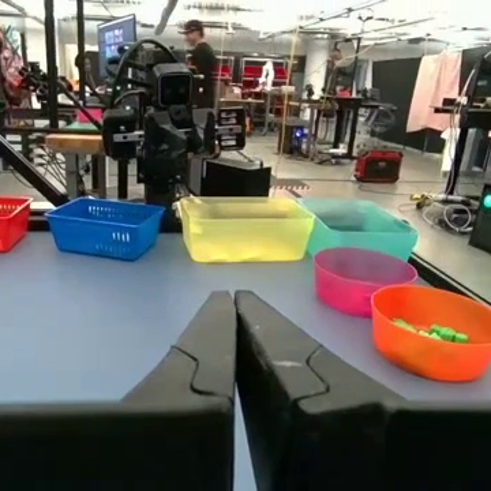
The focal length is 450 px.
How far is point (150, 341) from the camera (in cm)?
43.5
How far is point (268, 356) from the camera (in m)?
0.07
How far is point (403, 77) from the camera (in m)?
4.95
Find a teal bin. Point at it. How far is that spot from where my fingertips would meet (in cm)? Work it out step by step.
Where the fingertips would meet: at (229, 318), depth ≈ 10.9 cm
Teal bin: at (393, 237), depth ≈ 58.2 cm
Forward = object depth − fingertip depth = 58.2 − 10.9 = 47.3 cm
Right of the fingertips ≈ 26.2 cm
Down from the fingertips ≈ -2.4 cm
Straight-line distance = √(forward² + right² + down²) = √(47.3² + 26.2² + (-2.4)²) = 54.1 cm
